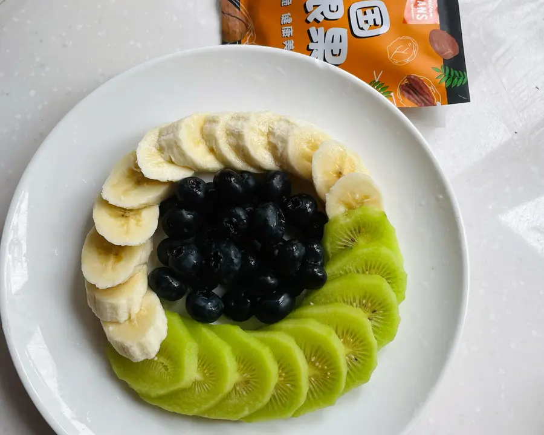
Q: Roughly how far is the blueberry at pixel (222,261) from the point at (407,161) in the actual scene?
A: The estimated distance from the point at (407,161) to the blueberry at pixel (222,261) is 103 mm.
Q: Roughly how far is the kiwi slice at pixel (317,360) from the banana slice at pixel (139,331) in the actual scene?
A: The estimated distance from the banana slice at pixel (139,331) to the kiwi slice at pixel (317,360) is 77 mm.
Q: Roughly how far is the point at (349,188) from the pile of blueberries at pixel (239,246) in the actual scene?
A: The estimated distance from the pile of blueberries at pixel (239,246) to the point at (349,188) is 57 mm.
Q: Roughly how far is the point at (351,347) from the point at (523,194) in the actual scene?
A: The estimated distance from the point at (523,194) to the point at (351,347) is 139 mm.
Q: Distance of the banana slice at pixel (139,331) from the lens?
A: The banana slice at pixel (139,331) is at a depth of 293 mm.
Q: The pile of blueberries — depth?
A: From where the picture was taken, the pile of blueberries is about 318 mm away.
